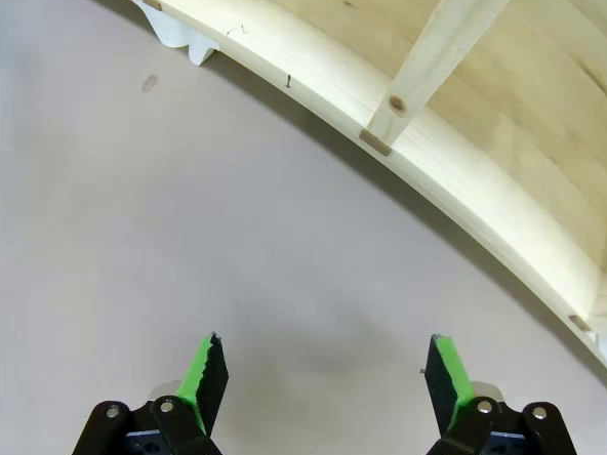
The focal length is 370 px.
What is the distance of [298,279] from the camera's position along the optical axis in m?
0.25

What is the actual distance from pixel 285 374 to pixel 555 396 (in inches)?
9.57

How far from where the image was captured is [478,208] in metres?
0.20

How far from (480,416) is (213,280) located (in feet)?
0.65

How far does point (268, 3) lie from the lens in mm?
214

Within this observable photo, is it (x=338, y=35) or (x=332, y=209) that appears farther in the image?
(x=332, y=209)

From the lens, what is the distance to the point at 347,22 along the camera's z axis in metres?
0.22

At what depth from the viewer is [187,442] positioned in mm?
77

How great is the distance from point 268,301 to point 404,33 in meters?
0.21

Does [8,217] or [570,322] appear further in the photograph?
[8,217]

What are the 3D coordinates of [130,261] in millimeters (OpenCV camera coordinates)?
(-123, 24, 244)

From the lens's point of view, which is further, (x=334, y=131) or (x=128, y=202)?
(x=334, y=131)

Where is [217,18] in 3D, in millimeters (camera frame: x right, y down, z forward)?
(-55, -135, 209)

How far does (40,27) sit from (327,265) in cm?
37.6

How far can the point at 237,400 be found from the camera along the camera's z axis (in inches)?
9.18

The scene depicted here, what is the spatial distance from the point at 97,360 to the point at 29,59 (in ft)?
0.96

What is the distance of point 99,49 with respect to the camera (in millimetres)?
274

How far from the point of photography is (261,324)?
24.5cm

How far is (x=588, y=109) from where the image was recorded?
22.8 cm

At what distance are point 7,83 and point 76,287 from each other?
225 millimetres

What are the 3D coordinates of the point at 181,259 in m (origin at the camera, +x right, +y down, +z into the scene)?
(-0.084, 0.022, 0.248)
